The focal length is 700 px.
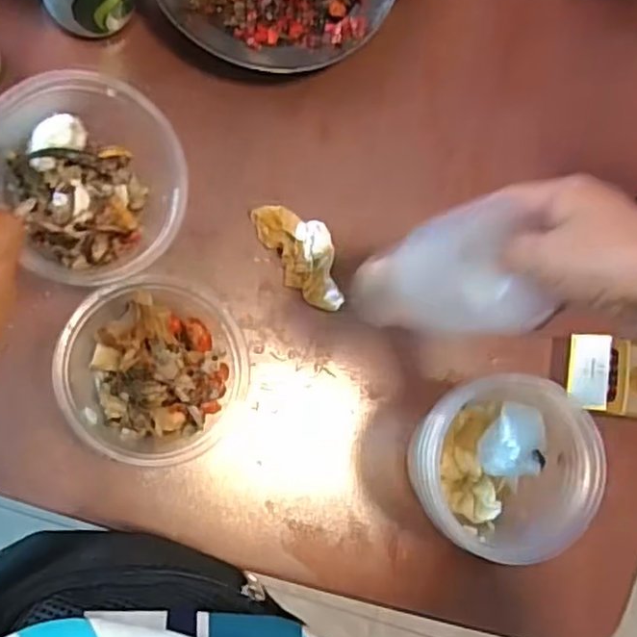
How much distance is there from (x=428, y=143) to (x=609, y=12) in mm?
187

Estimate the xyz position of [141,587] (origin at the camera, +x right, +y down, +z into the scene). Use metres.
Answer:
(-0.088, 0.134, 0.326)

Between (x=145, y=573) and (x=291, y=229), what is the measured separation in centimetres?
26.8

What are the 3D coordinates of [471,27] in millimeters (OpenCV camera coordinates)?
(112, -221, 584)

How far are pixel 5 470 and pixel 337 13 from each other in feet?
1.316

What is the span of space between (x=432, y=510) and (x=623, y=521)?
19.1 cm

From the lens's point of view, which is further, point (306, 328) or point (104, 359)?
point (306, 328)

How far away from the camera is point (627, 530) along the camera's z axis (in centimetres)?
55.6

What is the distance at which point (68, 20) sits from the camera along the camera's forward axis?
47.4 centimetres

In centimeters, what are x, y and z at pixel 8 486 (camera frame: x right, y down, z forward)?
(-20.8, 11.2, 43.4)

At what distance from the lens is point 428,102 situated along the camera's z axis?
1.859 feet

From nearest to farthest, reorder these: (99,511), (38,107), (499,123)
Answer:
1. (38,107)
2. (99,511)
3. (499,123)

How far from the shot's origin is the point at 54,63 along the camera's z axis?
0.507 metres

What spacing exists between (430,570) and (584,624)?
13.5 centimetres

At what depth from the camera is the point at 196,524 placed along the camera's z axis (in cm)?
47.0

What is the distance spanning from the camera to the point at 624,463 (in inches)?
21.51

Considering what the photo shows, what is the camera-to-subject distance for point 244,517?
1.578 ft

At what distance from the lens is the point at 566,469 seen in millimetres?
490

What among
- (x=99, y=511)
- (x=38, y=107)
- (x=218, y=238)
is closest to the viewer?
(x=38, y=107)

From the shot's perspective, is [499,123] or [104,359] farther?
[499,123]

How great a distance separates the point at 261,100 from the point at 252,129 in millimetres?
24

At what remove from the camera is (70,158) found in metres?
0.412
